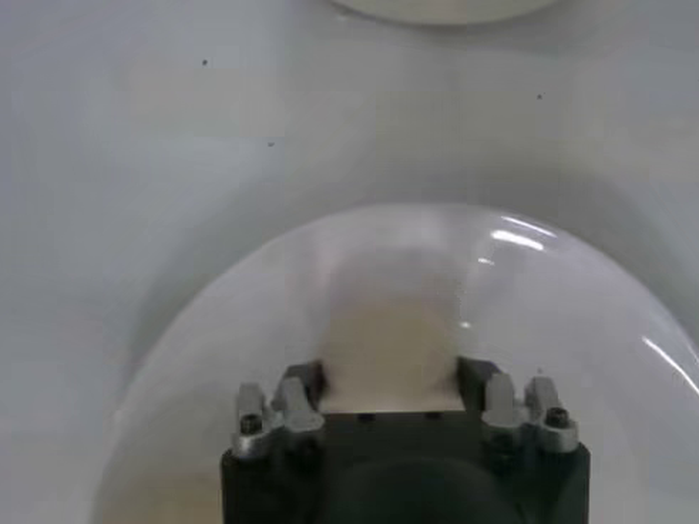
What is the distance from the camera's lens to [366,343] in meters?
0.232

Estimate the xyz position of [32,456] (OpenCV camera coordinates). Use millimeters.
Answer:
(-169, 104, 261)

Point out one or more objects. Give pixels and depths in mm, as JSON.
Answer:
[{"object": "bun", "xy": [390, 335], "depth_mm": 231}]

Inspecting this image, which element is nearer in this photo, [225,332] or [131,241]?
[225,332]

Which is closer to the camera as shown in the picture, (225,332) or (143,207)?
(225,332)

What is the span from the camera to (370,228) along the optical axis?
246mm

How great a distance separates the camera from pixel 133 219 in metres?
0.273

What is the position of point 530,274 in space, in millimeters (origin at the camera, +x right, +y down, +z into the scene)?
(98, 7, 249)

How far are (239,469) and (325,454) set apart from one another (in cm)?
2.6

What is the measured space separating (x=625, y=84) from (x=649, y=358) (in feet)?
0.531

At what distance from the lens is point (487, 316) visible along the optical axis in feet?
0.822

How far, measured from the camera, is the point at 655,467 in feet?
0.789

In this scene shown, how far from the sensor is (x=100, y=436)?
0.858 ft

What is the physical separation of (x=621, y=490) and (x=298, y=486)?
0.654 feet

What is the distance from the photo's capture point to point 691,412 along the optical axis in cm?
23.9

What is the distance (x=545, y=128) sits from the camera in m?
0.272

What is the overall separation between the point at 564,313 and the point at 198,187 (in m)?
0.215
